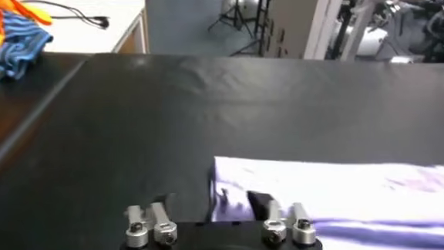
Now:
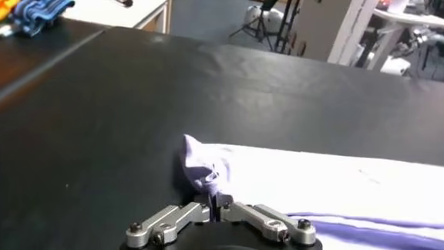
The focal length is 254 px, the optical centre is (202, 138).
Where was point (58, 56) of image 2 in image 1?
[47, 97]
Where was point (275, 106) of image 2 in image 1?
[260, 117]
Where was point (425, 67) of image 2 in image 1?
[401, 33]
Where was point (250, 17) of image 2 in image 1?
[226, 6]
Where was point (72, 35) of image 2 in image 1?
[56, 69]
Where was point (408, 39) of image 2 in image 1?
[382, 10]
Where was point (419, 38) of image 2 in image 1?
[392, 8]
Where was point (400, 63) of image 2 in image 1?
[377, 34]
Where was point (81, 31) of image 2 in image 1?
[63, 64]
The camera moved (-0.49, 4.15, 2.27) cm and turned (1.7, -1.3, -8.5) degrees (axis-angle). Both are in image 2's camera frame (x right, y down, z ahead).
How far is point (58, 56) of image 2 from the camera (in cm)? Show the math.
Match in image 1: (47, 97)
Lens distortion: small
Corrected for the turn = (47, 97) rotated by (-1.7, 1.3, 8.5) degrees = (63, 84)
Parallax in y = 84 − 56 = 28 px
Pixels from centre = 84 − 138 = -54 px
Depth = (focal length × move down − pixels from centre × move ahead) / parallax = (254 × 4.15 − (-54) × 2.27) / 28 = (1054.1 − (-122.58)) / 28 = 1176.68 / 28 = 42.0 cm
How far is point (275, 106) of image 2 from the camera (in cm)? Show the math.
Match in image 1: (260, 117)
Lens distortion: small
Corrected for the turn = (260, 117) rotated by (-1.7, 1.3, 8.5) degrees = (268, 134)
Parallax in y = 134 − 106 = 28 px
Pixels from centre = 134 − 138 = -4 px
Depth = (focal length × move down − pixels from centre × move ahead) / parallax = (254 × 4.15 − (-4) × 2.27) / 28 = (1054.1 − (-9.08)) / 28 = 1063.18 / 28 = 38.0 cm
